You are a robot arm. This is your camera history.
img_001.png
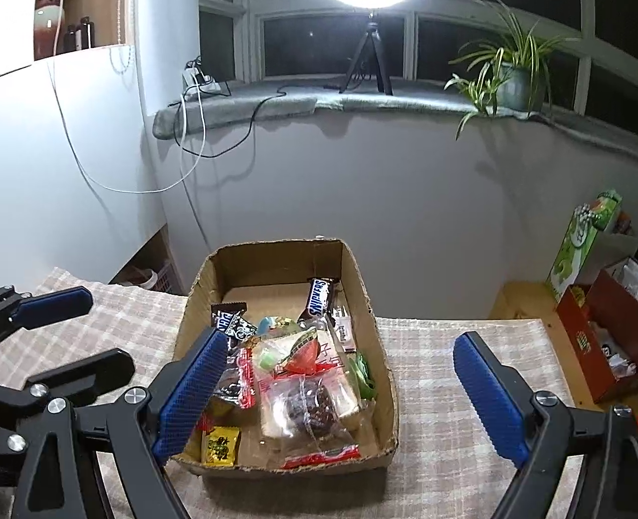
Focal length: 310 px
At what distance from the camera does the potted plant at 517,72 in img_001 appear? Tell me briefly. The depth is 0.408 m.
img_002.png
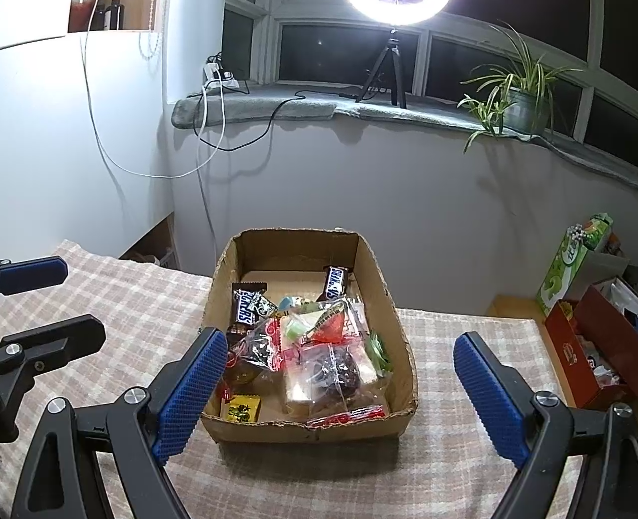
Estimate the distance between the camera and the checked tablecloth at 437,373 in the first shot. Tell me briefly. Depth: 0.270 m.
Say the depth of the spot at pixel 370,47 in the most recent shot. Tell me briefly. Roughly 1.088 m.
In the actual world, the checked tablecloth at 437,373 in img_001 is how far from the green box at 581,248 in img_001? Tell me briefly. Somewhere around 0.571 m.
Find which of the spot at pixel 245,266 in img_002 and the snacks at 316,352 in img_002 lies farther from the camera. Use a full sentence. The spot at pixel 245,266 in img_002 is the farther one.
